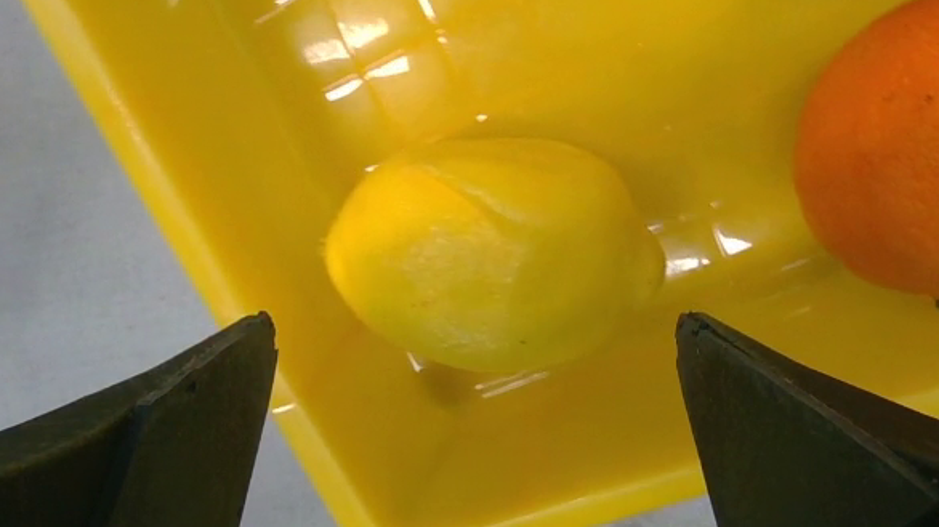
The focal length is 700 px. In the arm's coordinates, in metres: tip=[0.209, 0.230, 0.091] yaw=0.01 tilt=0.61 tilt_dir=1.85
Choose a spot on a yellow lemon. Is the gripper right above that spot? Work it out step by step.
Yellow lemon: at (497, 260)
Where the gripper would land: (490, 318)
Gap right in the picture ~ 0.001 m
Gap up in the picture ~ 0.014 m
Picture right, in the arm's axes = (cos(yaw), sin(yaw)) = (cos(0.01), sin(0.01)) = (1.000, 0.010)
Picture up, in the arm's axes = (-sin(yaw), cos(yaw)) = (-0.010, 1.000)
Move = gap right * picture right + gap up * picture up = 0.001 * (1.000, 0.010) + 0.014 * (-0.010, 1.000) = (0.001, 0.014) m
Goal = tip + move = (0.209, 0.230) + (0.001, 0.014) = (0.210, 0.244) m
Distance to move = sqrt(0.001**2 + 0.014**2) = 0.014 m
Lined up (within 0.02 m)? 0.014 < 0.02, so yes
